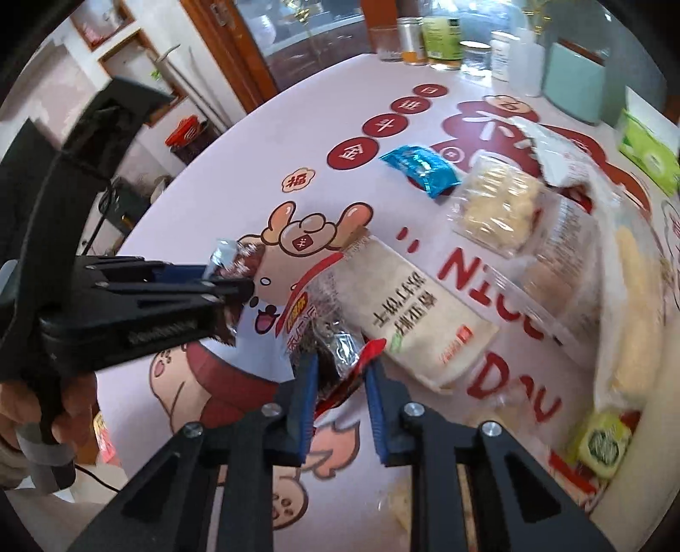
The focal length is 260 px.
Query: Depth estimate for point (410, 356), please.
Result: 146mm
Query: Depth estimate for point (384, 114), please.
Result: 278mm
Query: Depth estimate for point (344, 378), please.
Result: 105mm
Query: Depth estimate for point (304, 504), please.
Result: 131mm
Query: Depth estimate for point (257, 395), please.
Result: 172mm
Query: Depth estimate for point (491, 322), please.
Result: 149mm
